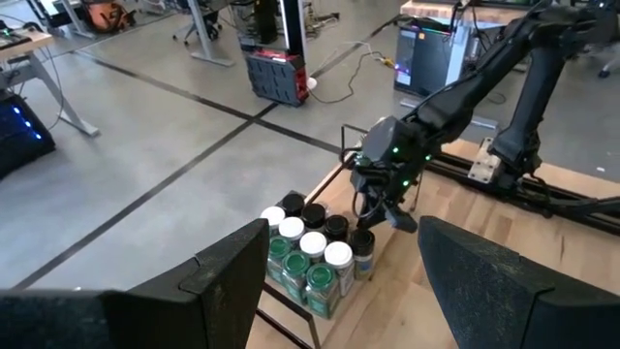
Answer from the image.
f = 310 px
deeper object, pixel <537, 184> vs pixel <482, 67> = pixel <537, 184>
camera depth of pixel <49, 192> (cm) = 213.4
distance from camera to pixel <491, 175> (cm) = 77.6
pixel <126, 131> z-depth (cm) = 262.0
pixel <167, 175> z-depth (cm) = 215.8
dist pixel <167, 175> to pixel <126, 131> (cm) = 81.8
depth reading for pixel <364, 308> (cm) = 59.1
pixel <364, 308> ↔ pixel <482, 67> distance (cm) = 46.9
